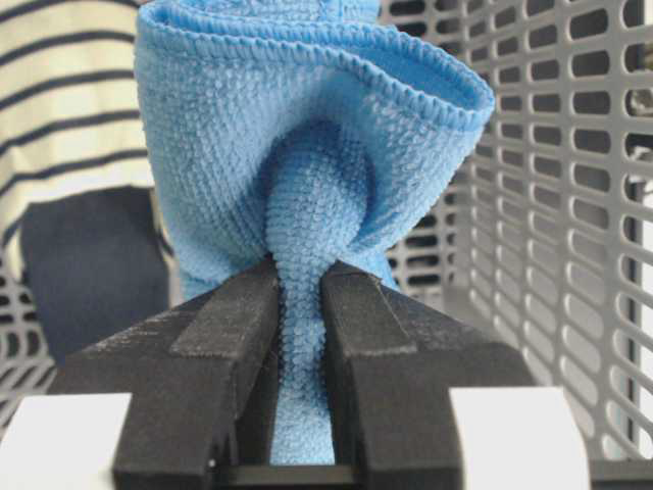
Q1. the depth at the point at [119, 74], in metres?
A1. The camera is 0.294 m from the point at [119, 74].

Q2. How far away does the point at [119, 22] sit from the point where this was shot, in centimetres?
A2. Estimated at 29.7 cm.

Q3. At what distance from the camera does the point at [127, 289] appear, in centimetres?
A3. Roughly 33.4 cm from the viewpoint.

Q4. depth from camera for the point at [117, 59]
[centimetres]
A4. About 29.5 cm from the camera.

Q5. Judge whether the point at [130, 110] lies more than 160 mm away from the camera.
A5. yes

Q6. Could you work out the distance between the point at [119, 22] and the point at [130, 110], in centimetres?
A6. Somewhere around 4.1 cm.

